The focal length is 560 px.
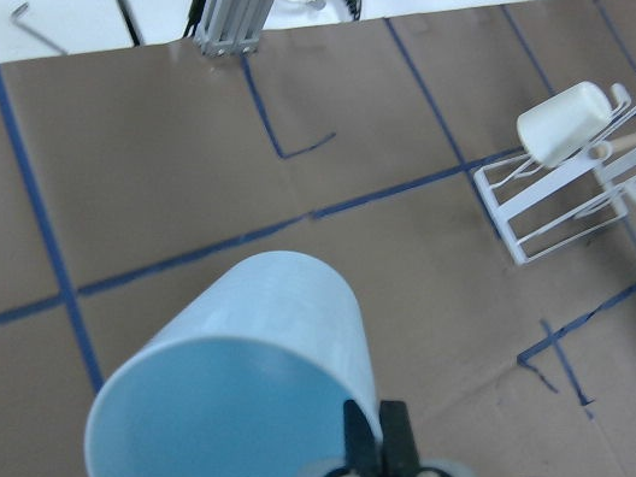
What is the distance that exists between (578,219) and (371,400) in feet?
2.39

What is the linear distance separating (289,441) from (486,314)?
1.687 ft

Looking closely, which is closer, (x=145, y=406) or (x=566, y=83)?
(x=145, y=406)

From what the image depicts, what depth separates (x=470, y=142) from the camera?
0.75 meters

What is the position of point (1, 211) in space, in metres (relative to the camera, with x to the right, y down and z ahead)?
(-0.279, -0.024, 0.504)

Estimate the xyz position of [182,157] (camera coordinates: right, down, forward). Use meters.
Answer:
(-0.141, -0.085, 0.586)

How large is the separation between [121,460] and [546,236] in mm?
691

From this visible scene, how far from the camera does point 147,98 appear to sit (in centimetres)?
59.5

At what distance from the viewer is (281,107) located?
2.149ft

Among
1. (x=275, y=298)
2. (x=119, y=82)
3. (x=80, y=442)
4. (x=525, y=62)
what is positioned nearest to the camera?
(x=275, y=298)

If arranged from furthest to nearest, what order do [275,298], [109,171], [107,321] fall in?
1. [109,171]
2. [107,321]
3. [275,298]

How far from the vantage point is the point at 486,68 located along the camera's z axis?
820 millimetres

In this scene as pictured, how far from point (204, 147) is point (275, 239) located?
12.4 cm

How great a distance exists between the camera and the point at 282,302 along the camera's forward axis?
0.536 feet

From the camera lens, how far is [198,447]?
175 millimetres

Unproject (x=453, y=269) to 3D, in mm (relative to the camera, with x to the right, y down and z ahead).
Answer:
(163, 37, 665)

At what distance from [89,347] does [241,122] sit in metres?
0.29

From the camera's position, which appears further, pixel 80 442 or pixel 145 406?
pixel 80 442

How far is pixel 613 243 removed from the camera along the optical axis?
2.582 ft

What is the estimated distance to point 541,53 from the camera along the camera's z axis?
2.897 feet

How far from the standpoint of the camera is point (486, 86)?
806mm

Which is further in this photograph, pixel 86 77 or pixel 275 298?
pixel 86 77

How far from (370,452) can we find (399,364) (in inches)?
18.79
